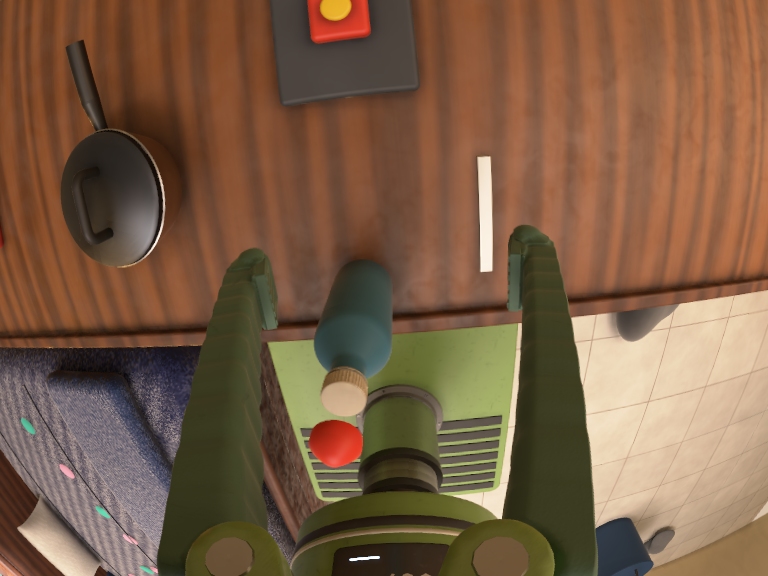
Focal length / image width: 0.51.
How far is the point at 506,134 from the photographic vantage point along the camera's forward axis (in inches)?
14.53

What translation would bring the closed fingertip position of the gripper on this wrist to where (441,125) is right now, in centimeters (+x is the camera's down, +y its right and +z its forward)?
(-15.2, 5.5, 13.5)

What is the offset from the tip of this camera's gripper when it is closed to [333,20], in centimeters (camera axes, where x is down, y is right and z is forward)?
(-22.4, -4.8, 5.4)

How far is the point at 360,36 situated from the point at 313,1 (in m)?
0.06

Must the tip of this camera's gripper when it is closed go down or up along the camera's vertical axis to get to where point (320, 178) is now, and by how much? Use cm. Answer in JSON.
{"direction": "up", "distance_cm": 10.2}

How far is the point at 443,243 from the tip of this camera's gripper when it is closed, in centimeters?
19.8

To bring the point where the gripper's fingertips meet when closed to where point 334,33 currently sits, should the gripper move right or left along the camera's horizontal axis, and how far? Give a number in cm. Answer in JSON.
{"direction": "left", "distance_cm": 4.9}

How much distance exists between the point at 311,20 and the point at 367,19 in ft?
0.17

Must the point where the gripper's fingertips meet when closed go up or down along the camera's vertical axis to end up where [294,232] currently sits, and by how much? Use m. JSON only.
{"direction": "up", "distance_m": 0.048}

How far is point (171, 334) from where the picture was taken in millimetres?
458

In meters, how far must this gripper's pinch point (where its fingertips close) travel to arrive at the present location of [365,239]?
0.19

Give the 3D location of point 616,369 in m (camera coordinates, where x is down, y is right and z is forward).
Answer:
(0.343, 0.979, 1.415)

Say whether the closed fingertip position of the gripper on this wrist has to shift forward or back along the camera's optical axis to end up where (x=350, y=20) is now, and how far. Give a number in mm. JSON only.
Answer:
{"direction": "forward", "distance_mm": 64}

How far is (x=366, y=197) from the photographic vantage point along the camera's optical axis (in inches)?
15.76

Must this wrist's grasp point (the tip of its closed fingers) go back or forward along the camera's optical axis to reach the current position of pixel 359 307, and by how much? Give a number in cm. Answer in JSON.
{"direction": "forward", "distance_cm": 8.2}

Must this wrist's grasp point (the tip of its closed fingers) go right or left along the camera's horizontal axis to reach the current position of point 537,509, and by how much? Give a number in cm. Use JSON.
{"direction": "right", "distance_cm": 2.5}

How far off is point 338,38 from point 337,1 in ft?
0.12

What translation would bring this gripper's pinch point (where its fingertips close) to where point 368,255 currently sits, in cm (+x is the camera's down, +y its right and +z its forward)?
(-2.3, -2.0, 19.3)

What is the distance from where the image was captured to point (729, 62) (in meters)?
0.30

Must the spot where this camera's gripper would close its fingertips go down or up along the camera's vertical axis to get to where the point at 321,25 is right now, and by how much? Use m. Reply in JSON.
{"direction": "up", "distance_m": 0.228}
